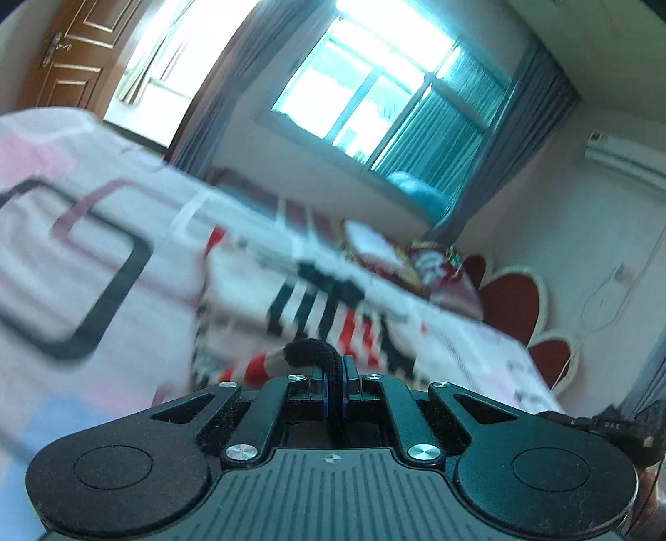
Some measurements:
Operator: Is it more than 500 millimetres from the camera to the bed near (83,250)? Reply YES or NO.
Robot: NO
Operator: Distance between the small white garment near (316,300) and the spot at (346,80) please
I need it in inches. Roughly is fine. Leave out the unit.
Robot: 80
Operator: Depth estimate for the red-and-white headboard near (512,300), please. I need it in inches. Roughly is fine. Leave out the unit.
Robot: 78
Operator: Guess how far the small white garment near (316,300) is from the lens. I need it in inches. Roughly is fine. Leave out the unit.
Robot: 20
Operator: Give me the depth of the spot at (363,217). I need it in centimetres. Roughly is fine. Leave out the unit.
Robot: 231
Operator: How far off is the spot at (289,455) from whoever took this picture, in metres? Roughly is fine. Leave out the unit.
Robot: 0.06
